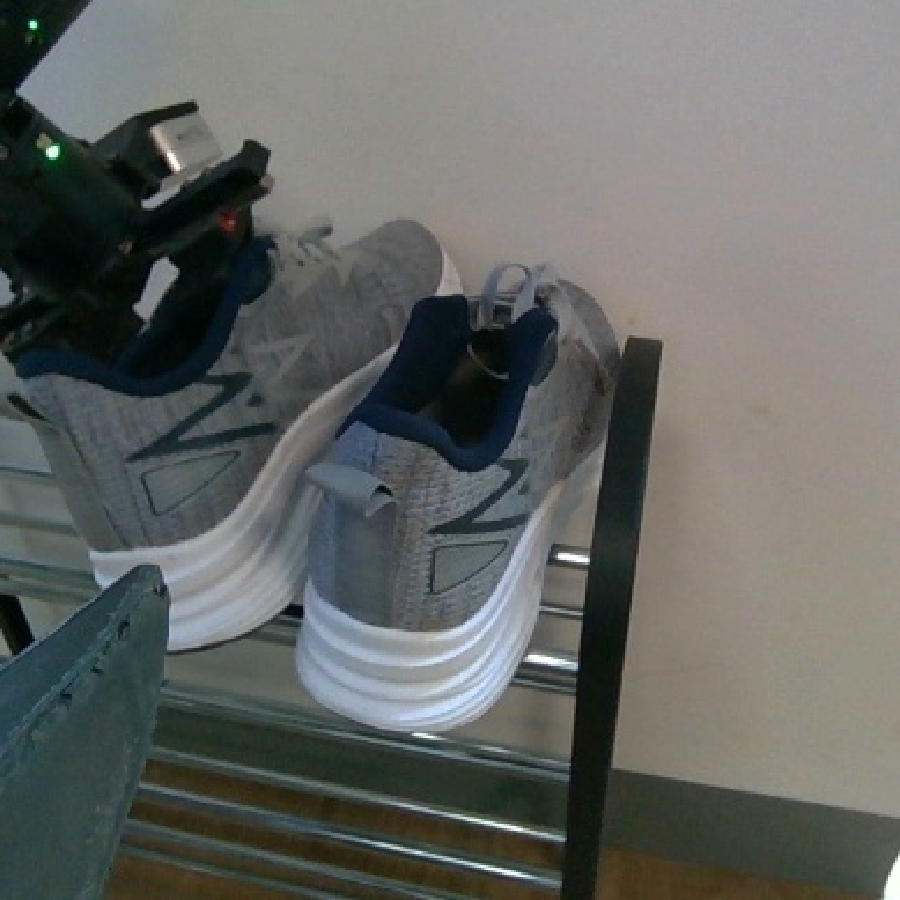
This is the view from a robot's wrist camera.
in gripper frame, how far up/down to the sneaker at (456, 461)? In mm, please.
Down by 98 millimeters.
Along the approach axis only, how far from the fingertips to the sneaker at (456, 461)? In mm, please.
About 168 millimeters.
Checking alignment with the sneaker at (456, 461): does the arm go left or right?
Left.
